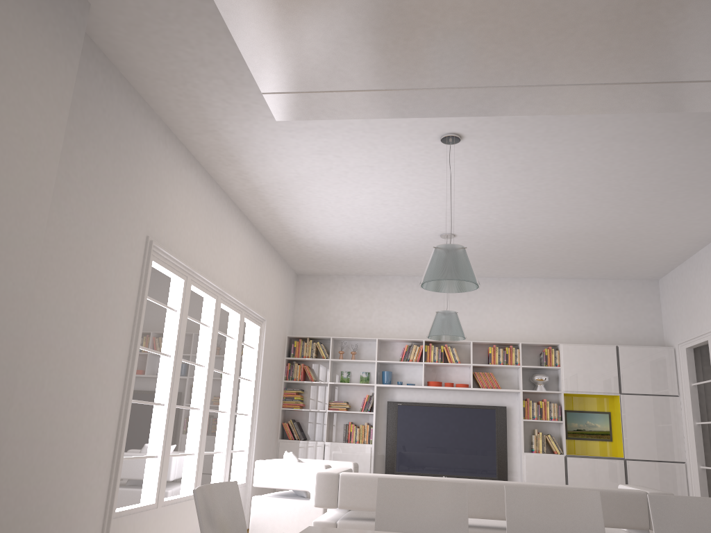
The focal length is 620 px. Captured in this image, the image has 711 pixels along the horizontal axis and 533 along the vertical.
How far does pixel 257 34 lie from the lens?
11.6ft

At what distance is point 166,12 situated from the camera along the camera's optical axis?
3672mm

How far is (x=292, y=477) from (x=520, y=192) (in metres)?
3.60

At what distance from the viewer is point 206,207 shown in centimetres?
593

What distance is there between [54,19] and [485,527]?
439 cm

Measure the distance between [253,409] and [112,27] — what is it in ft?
16.2

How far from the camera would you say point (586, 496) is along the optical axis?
3.13 metres

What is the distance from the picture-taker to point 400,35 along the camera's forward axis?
3.49 metres

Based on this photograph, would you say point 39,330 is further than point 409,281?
No

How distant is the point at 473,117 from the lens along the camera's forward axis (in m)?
4.69

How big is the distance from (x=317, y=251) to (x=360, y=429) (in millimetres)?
2553

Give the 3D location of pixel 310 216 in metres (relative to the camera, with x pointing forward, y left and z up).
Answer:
(7.04, 0.51, 0.42)

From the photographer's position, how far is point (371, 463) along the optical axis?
8374mm

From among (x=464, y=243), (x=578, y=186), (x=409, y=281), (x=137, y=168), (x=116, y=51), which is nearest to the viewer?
(x=116, y=51)

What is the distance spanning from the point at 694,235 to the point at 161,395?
5953 mm

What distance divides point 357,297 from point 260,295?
2116 millimetres

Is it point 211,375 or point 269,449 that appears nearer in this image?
point 211,375

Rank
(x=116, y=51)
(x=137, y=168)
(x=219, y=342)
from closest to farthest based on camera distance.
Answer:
(x=116, y=51) < (x=137, y=168) < (x=219, y=342)

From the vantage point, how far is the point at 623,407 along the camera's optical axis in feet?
26.7

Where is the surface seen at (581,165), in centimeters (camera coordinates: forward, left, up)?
(540, -198, 77)

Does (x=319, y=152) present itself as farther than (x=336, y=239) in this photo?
No

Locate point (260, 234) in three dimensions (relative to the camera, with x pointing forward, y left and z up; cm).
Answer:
(767, 119, 24)

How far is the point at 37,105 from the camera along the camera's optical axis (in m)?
3.16
